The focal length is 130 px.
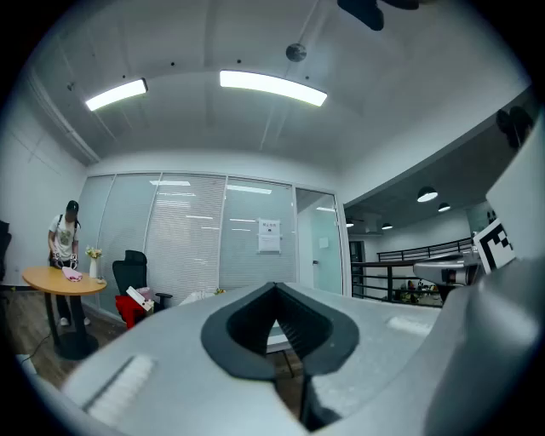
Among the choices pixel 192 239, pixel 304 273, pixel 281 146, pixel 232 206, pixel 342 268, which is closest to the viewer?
pixel 192 239

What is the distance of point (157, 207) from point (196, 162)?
2.968ft

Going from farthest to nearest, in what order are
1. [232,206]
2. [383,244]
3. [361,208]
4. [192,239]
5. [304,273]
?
[383,244] → [361,208] → [304,273] → [232,206] → [192,239]

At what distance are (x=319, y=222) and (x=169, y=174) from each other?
292.2cm

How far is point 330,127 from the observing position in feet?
7.001

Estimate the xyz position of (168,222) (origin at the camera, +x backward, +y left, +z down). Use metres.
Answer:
(-1.461, 1.439, 0.035)

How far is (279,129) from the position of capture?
208.1 cm

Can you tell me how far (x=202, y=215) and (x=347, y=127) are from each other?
310.2cm

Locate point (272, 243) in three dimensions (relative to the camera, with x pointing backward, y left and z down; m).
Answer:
(-1.776, 0.029, 0.335)

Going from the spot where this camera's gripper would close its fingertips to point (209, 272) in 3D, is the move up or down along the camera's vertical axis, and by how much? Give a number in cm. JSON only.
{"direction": "down", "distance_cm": 60.7}

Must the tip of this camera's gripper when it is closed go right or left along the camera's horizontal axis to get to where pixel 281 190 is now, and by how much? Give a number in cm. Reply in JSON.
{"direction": "right", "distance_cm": 11.0}

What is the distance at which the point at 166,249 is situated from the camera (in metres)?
1.375

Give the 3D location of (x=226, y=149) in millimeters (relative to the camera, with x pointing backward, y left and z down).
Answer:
(-1960, 803, -1206)

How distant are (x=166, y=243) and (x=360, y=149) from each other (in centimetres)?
340.0

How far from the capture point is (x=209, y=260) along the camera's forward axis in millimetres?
1503

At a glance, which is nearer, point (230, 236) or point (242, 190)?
point (230, 236)

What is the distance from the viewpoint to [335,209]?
7.612 feet

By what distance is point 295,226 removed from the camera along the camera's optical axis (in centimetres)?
195.1

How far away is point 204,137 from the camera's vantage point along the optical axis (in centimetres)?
190.8

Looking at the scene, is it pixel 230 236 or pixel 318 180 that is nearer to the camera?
pixel 230 236

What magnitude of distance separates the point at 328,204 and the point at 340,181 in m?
0.568

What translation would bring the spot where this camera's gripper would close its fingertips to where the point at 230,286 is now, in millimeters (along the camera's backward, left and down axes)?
(-1384, 568, 799)

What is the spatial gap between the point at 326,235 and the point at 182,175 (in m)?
2.760

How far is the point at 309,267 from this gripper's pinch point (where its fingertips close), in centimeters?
309.0

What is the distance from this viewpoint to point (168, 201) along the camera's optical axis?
1.524 metres

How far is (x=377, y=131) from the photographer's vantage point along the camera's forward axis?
149.1 cm

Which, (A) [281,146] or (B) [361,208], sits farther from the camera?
(B) [361,208]
